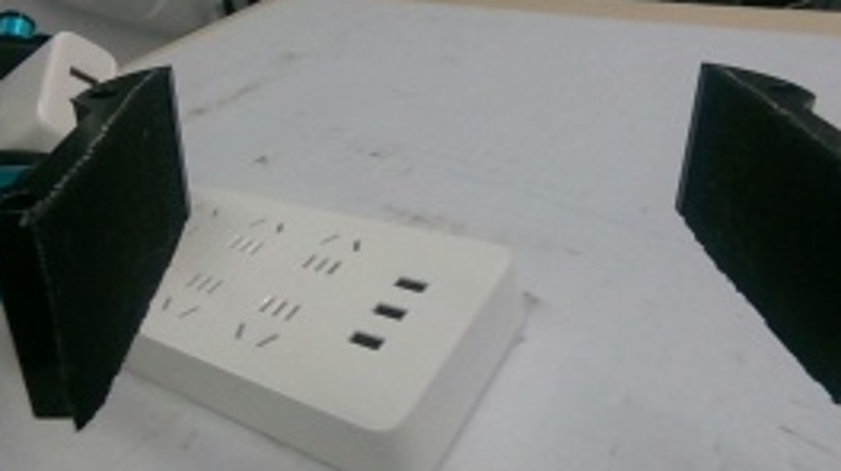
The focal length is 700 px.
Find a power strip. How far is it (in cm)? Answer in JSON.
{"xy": [329, 329], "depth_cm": 23.2}
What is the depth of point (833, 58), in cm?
36.4
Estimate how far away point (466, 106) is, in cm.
41.8
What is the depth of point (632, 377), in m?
0.223
